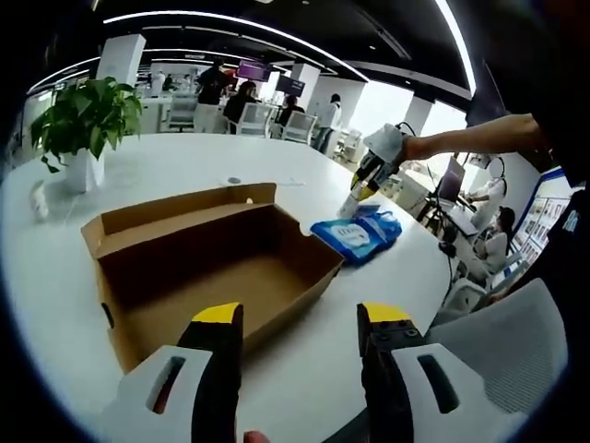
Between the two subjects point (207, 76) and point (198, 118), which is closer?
point (207, 76)

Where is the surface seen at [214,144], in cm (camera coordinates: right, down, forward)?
(-39.6, -33.9, 76.9)

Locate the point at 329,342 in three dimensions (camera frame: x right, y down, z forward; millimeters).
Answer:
(40, 177, 239)

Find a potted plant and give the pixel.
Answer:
(84,115)

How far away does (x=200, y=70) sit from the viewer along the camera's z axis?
3977mm

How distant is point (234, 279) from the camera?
27.9cm

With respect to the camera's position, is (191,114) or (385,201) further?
(191,114)

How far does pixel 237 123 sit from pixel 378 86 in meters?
4.546

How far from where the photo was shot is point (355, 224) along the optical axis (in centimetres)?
47.5

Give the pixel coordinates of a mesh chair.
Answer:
[498, 360]

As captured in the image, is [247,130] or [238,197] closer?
[238,197]

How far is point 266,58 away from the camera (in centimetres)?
532.3

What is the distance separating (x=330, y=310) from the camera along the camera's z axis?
28.9 cm

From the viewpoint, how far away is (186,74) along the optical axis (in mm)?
3742

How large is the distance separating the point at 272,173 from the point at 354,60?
534.3 cm

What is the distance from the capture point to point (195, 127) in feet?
7.564

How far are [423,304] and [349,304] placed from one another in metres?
0.203

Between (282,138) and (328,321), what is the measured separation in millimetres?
3183

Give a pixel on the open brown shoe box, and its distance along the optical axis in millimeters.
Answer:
[212, 262], 281 millimeters

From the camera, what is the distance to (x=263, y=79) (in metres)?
2.657
